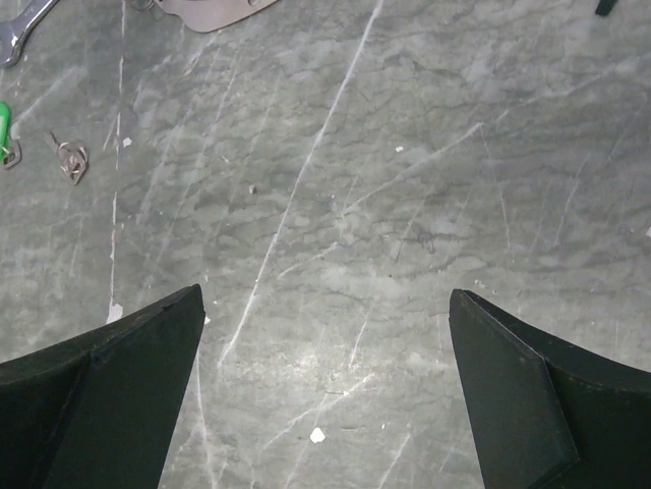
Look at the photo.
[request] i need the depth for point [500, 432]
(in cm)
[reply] 10.0cm
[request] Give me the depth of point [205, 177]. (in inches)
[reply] 11.9in
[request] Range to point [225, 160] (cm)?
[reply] 29.5cm
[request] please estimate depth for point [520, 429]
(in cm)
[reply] 8.9cm
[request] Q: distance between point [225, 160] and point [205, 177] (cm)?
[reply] 1.9cm
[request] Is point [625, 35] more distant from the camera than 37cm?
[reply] no
